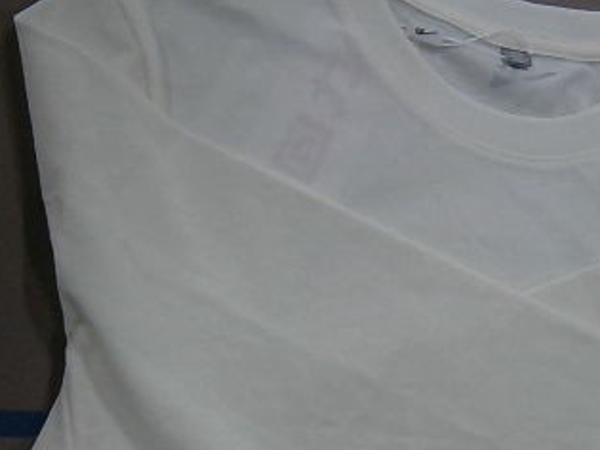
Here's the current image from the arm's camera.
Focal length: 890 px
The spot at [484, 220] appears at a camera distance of 42.0 cm.
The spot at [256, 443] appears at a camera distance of 35.5 cm.
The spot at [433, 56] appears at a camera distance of 43.4 cm.
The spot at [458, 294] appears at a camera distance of 40.2 cm.
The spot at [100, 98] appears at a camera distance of 37.6 cm.
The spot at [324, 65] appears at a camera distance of 41.4 cm.
